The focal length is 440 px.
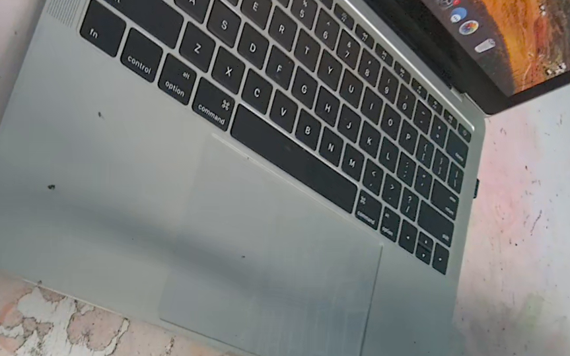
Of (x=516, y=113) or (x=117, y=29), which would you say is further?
(x=516, y=113)

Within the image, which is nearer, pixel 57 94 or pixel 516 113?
pixel 57 94

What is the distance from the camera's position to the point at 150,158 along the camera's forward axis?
0.185 meters

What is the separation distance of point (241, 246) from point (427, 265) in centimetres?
16.4

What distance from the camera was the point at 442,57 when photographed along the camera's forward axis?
340mm

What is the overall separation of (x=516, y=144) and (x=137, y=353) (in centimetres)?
38.2

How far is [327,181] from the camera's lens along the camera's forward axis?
26.3cm

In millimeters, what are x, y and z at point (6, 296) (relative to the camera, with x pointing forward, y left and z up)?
(139, 101, -40)

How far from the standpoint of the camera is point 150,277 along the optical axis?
6.97 inches

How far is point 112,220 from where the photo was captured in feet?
0.552

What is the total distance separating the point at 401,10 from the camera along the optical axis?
0.309m

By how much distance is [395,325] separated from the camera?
0.981ft

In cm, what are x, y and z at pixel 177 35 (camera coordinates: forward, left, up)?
(20.1, 4.9, 5.8)

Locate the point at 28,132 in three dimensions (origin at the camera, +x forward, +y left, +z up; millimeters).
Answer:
(149, 94, 17)

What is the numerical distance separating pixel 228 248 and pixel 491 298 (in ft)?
0.891

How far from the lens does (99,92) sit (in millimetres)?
171

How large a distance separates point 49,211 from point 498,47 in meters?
0.290

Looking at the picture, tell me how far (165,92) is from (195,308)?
0.091 meters

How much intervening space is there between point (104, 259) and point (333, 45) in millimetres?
176

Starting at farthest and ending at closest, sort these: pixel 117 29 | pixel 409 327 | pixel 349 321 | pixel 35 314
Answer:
pixel 409 327 → pixel 349 321 → pixel 117 29 → pixel 35 314

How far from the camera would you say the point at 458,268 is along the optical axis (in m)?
0.357

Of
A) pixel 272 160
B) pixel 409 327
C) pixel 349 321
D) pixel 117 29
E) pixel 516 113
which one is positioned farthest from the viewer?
pixel 516 113

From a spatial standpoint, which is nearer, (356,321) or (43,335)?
(43,335)
